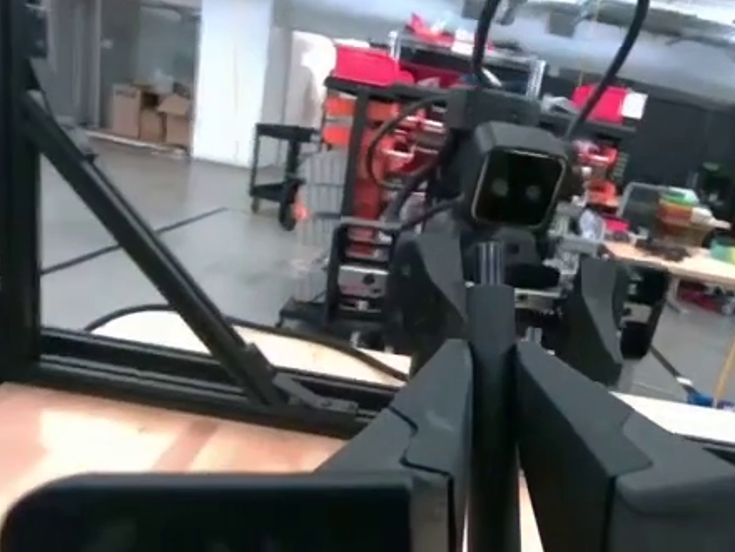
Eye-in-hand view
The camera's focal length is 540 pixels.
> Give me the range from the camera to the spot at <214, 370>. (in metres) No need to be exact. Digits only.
0.5
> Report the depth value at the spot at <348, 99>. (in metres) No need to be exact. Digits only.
2.5
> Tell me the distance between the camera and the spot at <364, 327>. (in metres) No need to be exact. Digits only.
0.3
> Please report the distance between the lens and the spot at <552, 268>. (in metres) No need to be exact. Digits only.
0.3
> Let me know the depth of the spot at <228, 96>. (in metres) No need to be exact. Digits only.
5.0
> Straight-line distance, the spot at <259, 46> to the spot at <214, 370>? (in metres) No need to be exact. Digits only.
4.9
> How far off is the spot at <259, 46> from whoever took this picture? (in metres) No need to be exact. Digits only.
4.8
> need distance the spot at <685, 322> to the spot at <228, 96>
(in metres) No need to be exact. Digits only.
4.2
